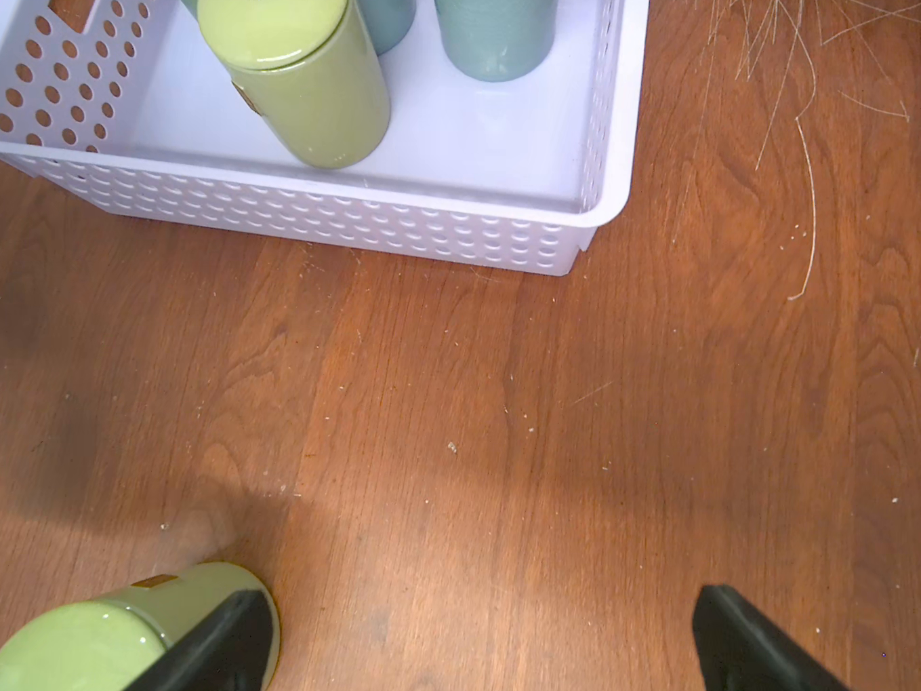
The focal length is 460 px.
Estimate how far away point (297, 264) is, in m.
0.288
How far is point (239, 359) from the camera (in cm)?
27.7
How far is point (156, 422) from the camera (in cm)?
27.2
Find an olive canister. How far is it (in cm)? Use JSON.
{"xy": [282, 29], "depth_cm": 21.7}
